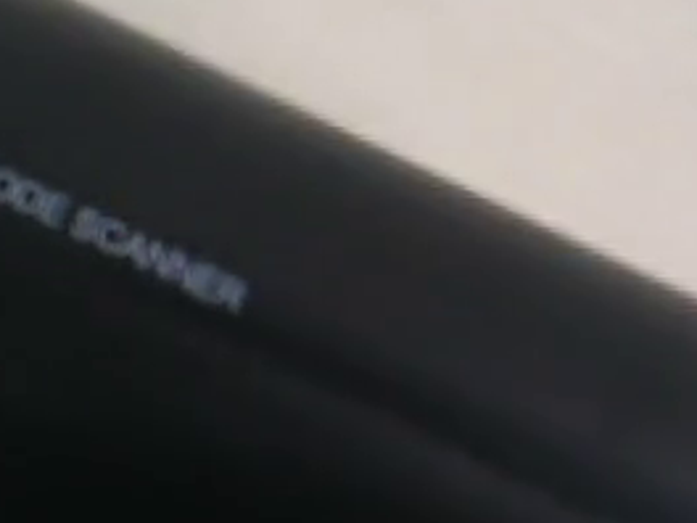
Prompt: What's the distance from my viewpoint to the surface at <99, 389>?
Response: Around 0.09 meters.

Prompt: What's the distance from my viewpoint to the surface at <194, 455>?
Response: Around 0.09 meters.

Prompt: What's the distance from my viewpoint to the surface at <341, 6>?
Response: Around 0.16 meters.

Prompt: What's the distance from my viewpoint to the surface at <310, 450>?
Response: Around 0.09 meters.

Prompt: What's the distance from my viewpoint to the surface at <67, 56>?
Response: Around 0.09 meters.

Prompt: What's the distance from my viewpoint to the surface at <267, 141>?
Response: Around 0.09 meters.

